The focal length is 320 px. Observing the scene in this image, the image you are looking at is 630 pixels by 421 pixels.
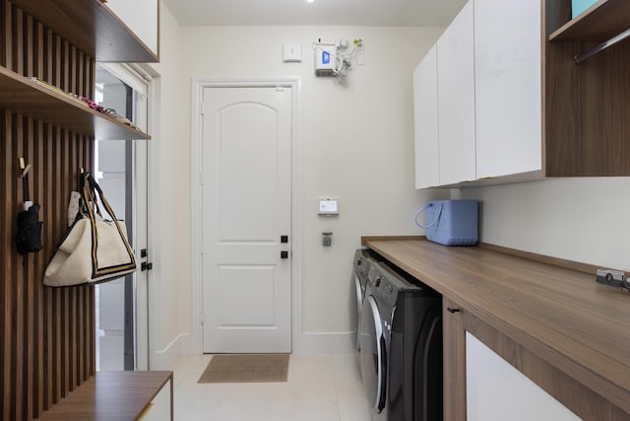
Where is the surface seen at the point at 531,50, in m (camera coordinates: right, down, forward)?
(0.80, -0.59, 1.18)

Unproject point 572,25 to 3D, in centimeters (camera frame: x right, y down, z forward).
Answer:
(80, -58, 99)

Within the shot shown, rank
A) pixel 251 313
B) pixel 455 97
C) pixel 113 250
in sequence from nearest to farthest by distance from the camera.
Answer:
pixel 113 250 → pixel 455 97 → pixel 251 313

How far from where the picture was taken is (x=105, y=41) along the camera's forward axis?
1.25 m

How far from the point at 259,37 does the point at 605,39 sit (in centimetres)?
236

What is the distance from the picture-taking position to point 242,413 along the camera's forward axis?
190 centimetres

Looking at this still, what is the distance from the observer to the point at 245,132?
2.72 metres

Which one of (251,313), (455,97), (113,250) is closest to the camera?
(113,250)

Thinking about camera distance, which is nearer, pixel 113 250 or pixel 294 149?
pixel 113 250

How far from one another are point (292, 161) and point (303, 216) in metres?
0.48

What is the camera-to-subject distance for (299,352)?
106 inches

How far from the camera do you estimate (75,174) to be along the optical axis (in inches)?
49.6

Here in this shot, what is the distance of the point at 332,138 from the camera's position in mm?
2730

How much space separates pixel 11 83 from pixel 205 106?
6.78 feet

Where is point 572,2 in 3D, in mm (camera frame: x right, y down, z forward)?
(884, -713, 1092)

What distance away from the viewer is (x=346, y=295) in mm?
2727

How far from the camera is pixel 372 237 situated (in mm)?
2729

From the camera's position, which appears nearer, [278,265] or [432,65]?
[432,65]

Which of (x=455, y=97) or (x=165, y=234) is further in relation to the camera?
(x=165, y=234)

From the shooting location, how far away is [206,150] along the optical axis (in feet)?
8.88

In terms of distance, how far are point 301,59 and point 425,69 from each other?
3.43ft

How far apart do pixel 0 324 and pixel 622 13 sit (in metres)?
2.05

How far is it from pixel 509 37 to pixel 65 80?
1742 millimetres
